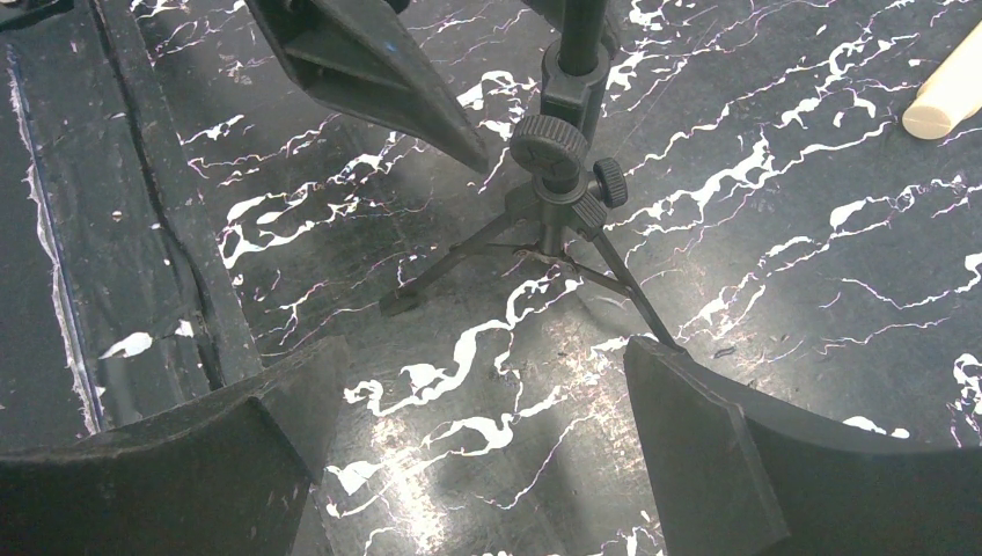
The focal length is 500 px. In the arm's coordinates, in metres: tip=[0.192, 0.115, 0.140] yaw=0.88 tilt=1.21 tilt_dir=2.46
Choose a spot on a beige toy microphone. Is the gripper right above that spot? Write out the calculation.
Beige toy microphone: at (950, 93)
Spot straight below the gripper: (496, 396)
Gap right in the picture: about 0.263 m
Gap up in the picture: about 0.160 m
Picture right, in the arm's axes = (cos(yaw), sin(yaw)) = (cos(0.88), sin(0.88)) = (0.637, 0.771)
Picture up, in the arm's axes = (-sin(yaw), cos(yaw)) = (-0.771, 0.637)
Move = gap right * picture right + gap up * picture up = 0.263 * (0.637, 0.771) + 0.160 * (-0.771, 0.637) = (0.044, 0.305) m
Target = tip + move = (0.192, 0.115) + (0.044, 0.305) = (0.236, 0.420) m
Length of the move = sqrt(0.044^2 + 0.305^2) = 0.308 m
Lined up (within 0.02 m)? 0.308 >= 0.02, so no
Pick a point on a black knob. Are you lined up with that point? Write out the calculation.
Black knob: at (547, 144)
Spot straight below the gripper: (496, 396)
Gap right in the picture: about 0.021 m
Gap up in the picture: about 0.063 m
Picture right, in the arm's axes = (cos(yaw), sin(yaw)) = (cos(0.88), sin(0.88)) = (0.637, 0.771)
Picture up, in the arm's axes = (-sin(yaw), cos(yaw)) = (-0.771, 0.637)
Move = gap right * picture right + gap up * picture up = 0.021 * (0.637, 0.771) + 0.063 * (-0.771, 0.637) = (-0.035, 0.056) m
Target = tip + move = (0.192, 0.115) + (-0.035, 0.056) = (0.157, 0.171) m
Length of the move = sqrt((-0.035)^2 + 0.056^2) = 0.066 m
Lined up (within 0.02 m)? 0.066 >= 0.02, so no
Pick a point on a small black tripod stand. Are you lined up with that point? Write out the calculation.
Small black tripod stand: at (561, 202)
Spot straight below the gripper: (496, 396)
Gap right in the picture: about 0.030 m
Gap up in the picture: about 0.065 m
Picture right, in the arm's axes = (cos(yaw), sin(yaw)) = (cos(0.88), sin(0.88)) = (0.637, 0.771)
Picture up, in the arm's axes = (-sin(yaw), cos(yaw)) = (-0.771, 0.637)
Move = gap right * picture right + gap up * picture up = 0.030 * (0.637, 0.771) + 0.065 * (-0.771, 0.637) = (-0.031, 0.065) m
Target = tip + move = (0.192, 0.115) + (-0.031, 0.065) = (0.161, 0.180) m
Length of the move = sqrt((-0.031)^2 + 0.065^2) = 0.072 m
Lined up (within 0.02 m)? 0.072 >= 0.02, so no
